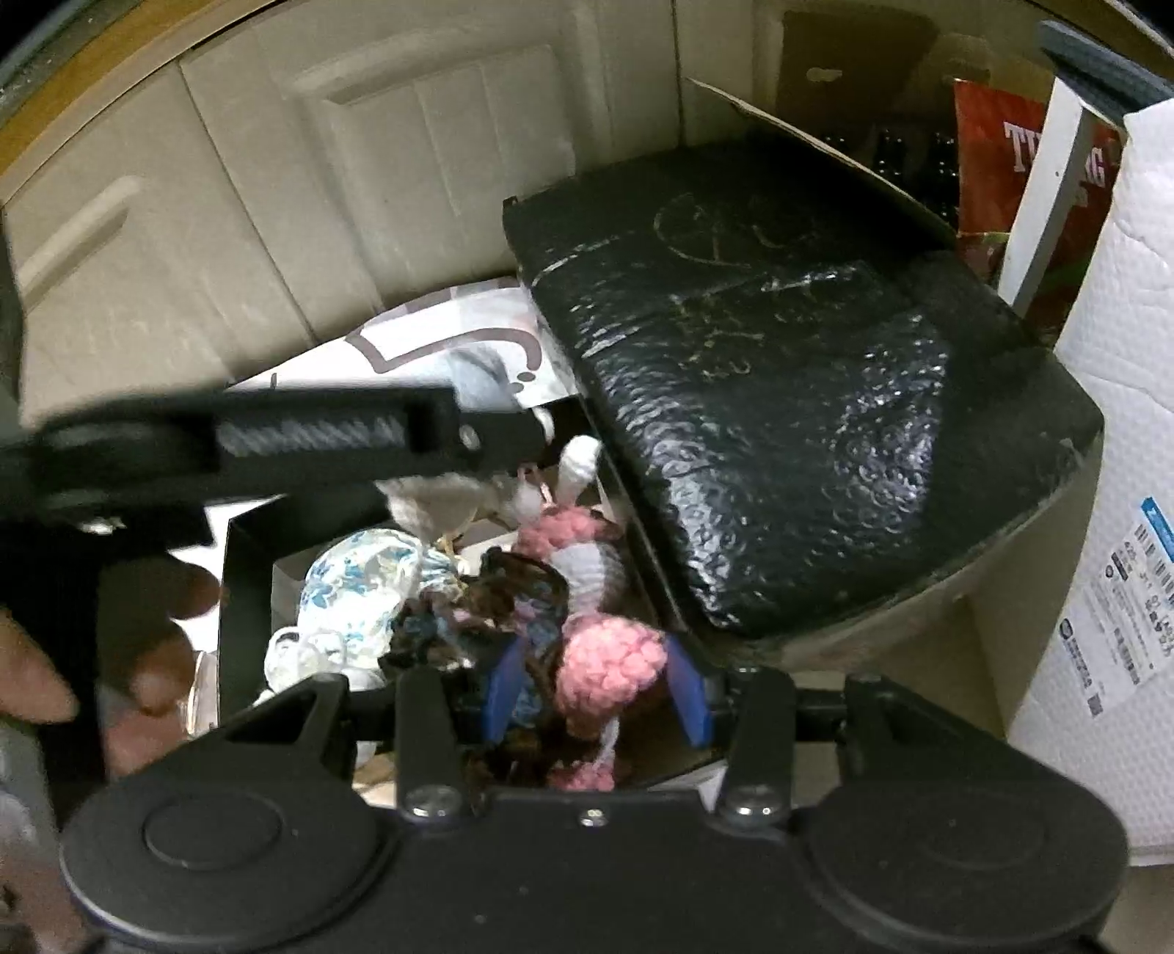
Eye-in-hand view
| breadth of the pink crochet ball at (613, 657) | 3.4 cm |
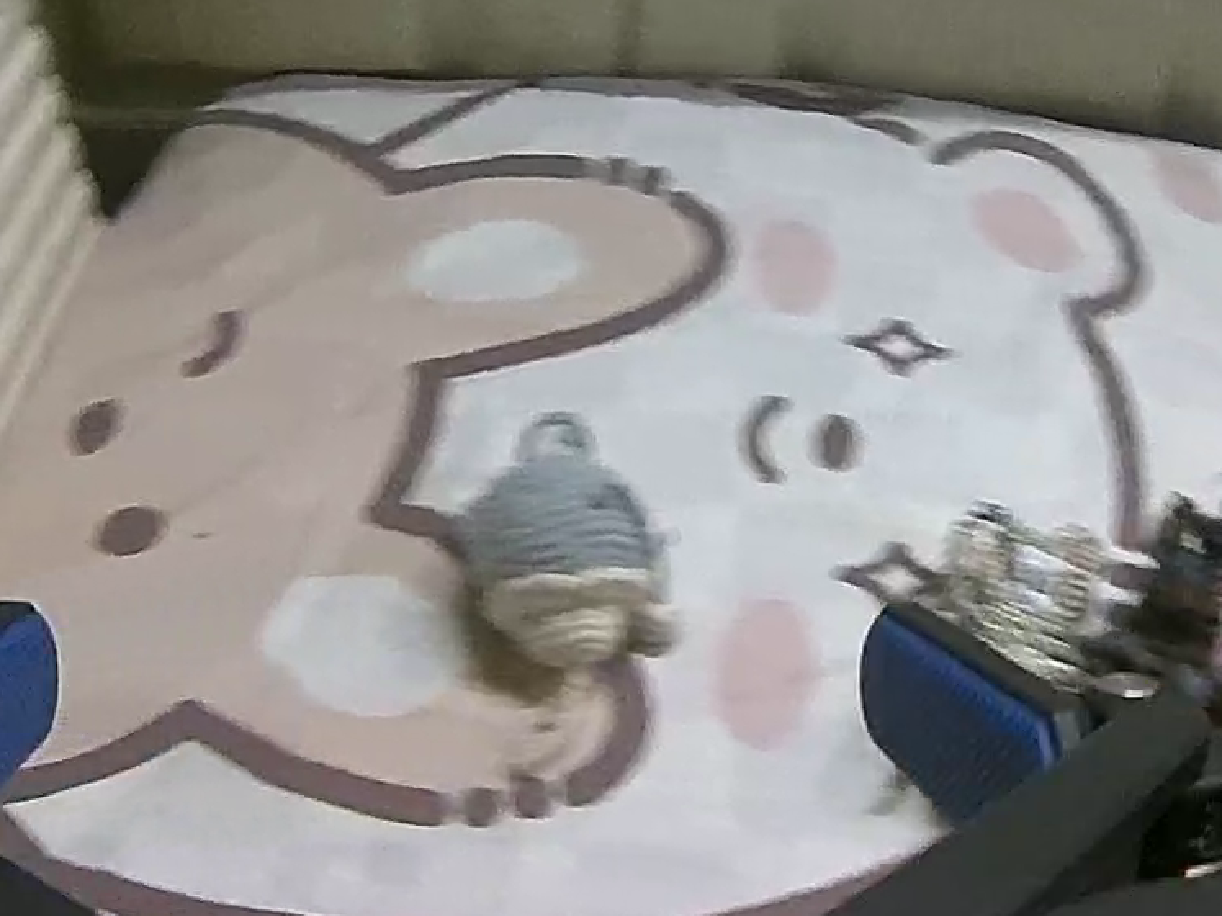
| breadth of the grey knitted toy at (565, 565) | 5.3 cm |
